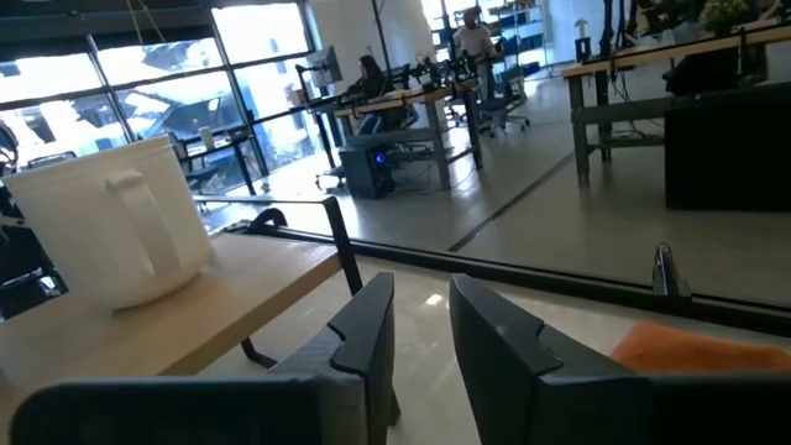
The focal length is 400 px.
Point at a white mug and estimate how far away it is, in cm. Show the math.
Location: (105, 204)
Endpoints: (85, 158), (143, 302)
Size in the image = sqrt((143 - 85)^2 + (302 - 158)^2) = 155 px
Real size ≈ 8.4 cm
Distance = focal length * real size / size in the image = 400 * 8.4 / 155 = 21.7 cm
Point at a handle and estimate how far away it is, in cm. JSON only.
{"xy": [125, 184], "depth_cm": 19.3}
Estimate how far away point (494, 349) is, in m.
0.078
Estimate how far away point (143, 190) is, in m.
0.193
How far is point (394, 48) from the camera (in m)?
3.808
